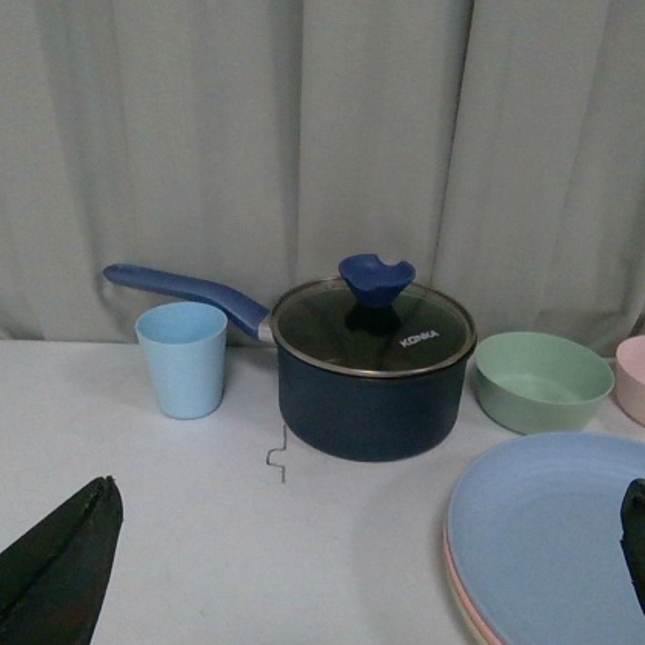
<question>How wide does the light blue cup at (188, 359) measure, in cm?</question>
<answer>Around 6.4 cm across.</answer>
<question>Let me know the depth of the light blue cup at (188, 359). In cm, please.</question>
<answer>I'd say 50.3 cm.</answer>
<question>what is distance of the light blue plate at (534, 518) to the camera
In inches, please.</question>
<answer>17.1 in, roughly.</answer>
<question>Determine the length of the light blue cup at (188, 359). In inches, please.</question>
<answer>My estimate is 4.1 in.</answer>
